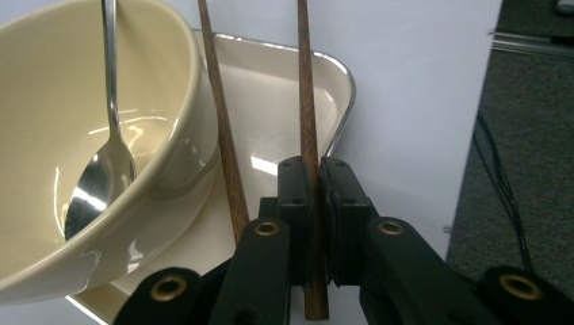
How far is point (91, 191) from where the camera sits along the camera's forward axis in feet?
0.41

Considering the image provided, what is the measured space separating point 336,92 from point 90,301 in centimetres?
14.4

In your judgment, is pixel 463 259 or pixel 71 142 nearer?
pixel 71 142

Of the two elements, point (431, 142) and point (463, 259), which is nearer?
point (431, 142)

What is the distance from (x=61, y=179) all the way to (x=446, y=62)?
8.40 inches

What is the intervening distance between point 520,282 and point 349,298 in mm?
54

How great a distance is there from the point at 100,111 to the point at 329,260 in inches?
5.58

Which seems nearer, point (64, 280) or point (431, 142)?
point (64, 280)

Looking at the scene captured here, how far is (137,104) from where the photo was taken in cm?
15.3

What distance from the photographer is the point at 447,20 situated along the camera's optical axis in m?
0.18

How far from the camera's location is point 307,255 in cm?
7.7

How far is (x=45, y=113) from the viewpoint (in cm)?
14.2

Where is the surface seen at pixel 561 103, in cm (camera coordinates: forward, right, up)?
(87.6, 82.3, 17.6)

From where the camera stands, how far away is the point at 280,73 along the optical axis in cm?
17.4

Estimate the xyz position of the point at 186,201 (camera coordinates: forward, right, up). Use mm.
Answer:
(103, -35, -14)

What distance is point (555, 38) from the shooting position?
1.00 metres

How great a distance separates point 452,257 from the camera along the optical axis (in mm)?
717
